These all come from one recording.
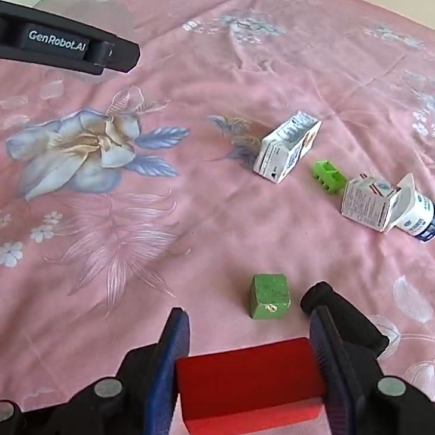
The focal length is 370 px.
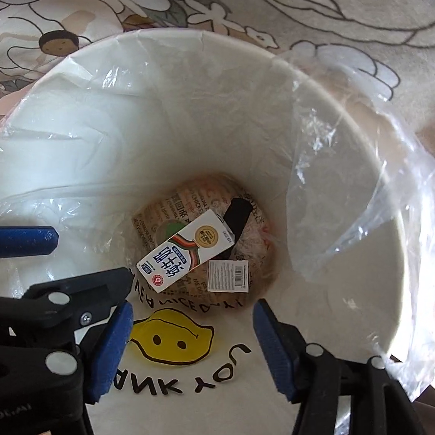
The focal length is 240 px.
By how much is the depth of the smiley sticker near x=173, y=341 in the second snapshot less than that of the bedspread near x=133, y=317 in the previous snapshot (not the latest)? 4.8 centimeters
